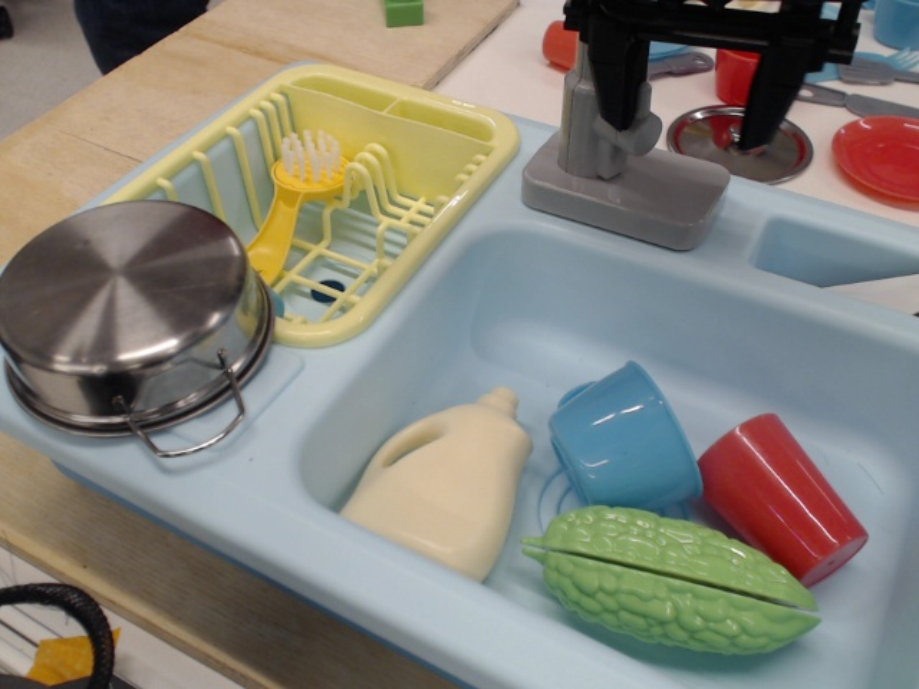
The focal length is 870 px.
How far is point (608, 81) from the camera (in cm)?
32.6
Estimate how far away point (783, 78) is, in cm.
29.9
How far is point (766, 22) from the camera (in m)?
0.299
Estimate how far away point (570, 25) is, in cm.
32.2
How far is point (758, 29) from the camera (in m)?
0.298
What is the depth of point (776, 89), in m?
0.304
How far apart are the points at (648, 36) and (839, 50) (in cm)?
6.4
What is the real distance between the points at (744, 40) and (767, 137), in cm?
3.8
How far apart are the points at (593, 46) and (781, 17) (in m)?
0.064
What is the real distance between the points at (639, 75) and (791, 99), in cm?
6.4
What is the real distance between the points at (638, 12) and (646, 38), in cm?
1.0
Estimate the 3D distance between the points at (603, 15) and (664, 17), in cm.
2.1
